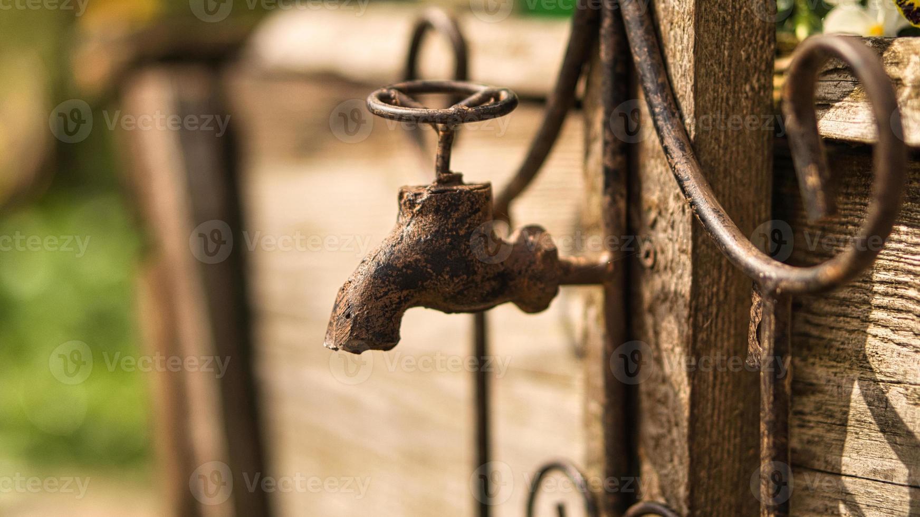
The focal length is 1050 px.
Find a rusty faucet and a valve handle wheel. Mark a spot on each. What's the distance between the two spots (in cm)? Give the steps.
Rusty faucet: pixel (445, 238), depth ≈ 38.2 cm
Valve handle wheel: pixel (444, 116), depth ≈ 36.8 cm
Offset across the image ≈ 4.3 cm
Depth offset = 38.2 - 36.8 = 1.4 cm
Distance = √(offset across the image² + depth offset²) = √(4.3² + 1.4²) = 4.5 cm
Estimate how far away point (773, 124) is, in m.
0.407
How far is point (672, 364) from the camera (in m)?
0.411
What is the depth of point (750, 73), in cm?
39.7
